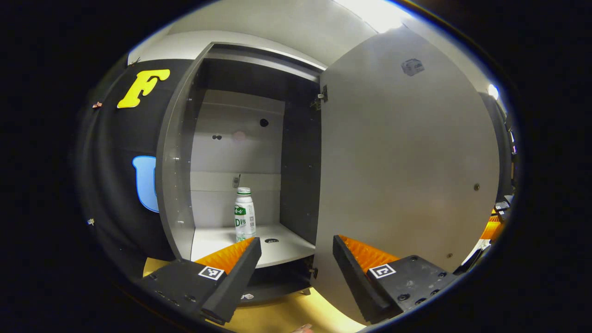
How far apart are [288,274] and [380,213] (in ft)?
1.559

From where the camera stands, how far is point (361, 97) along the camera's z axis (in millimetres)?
263

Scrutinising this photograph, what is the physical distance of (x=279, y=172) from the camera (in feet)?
1.983

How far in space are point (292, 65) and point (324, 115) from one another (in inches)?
8.11

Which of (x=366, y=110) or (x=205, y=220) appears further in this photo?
(x=205, y=220)

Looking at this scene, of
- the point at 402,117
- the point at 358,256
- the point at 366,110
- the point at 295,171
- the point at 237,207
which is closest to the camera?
the point at 358,256

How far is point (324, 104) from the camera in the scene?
0.364 metres

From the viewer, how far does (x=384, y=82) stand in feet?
0.675

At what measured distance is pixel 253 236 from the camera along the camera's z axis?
0.383 meters

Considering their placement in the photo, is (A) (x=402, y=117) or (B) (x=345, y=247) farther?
(A) (x=402, y=117)

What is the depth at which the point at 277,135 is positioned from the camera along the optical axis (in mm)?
604

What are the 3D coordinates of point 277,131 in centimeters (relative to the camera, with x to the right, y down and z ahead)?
(-7.7, -17.8, 60.3)

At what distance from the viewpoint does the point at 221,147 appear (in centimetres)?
49.6

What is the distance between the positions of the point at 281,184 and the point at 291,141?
0.665 ft

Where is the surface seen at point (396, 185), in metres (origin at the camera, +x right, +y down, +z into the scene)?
(0.169, 0.032, 0.205)

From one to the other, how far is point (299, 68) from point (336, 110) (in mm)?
201

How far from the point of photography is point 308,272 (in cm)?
38.8

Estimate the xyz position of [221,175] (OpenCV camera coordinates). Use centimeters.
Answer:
(-26.8, 3.2, 49.0)

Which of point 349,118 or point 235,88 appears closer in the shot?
point 349,118

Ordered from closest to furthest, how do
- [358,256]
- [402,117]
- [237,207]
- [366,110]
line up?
[358,256]
[402,117]
[366,110]
[237,207]

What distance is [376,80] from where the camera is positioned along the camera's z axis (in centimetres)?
22.2

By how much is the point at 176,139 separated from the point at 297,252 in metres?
0.450

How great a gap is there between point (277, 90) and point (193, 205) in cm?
57.8
